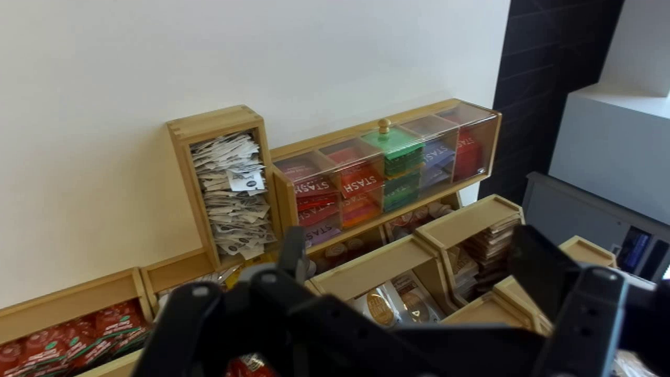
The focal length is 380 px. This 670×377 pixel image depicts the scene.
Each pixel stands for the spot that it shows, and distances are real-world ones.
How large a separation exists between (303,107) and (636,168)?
235.8cm

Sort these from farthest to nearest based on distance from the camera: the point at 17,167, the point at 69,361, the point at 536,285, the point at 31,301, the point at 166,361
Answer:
1. the point at 31,301
2. the point at 69,361
3. the point at 17,167
4. the point at 536,285
5. the point at 166,361

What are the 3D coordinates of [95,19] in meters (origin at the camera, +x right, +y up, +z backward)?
(-0.220, 0.156, -0.350)

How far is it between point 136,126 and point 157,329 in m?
0.37

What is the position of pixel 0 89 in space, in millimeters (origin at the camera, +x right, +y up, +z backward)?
(-295, 88, -337)

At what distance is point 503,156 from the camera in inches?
84.85

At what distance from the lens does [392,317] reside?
473 millimetres

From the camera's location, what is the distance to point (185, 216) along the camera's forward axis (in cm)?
48.6

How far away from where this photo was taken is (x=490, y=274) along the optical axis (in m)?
0.57

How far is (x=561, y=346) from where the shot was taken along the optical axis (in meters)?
0.08

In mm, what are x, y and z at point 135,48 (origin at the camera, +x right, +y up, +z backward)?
(-197, 140, -377)

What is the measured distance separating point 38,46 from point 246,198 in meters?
0.23

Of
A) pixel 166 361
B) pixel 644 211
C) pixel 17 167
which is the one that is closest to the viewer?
pixel 166 361

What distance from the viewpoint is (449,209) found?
636 mm

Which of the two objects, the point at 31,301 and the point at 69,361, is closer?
the point at 69,361

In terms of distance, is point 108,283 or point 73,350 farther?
point 108,283

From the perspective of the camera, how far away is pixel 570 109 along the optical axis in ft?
7.57

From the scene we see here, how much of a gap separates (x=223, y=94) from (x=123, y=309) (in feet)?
0.89

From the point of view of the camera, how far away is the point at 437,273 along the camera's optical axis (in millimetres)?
488

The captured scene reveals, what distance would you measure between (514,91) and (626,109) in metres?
0.68

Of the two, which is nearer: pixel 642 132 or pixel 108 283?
pixel 108 283

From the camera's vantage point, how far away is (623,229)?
7.557 feet

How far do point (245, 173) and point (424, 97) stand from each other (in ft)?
1.11
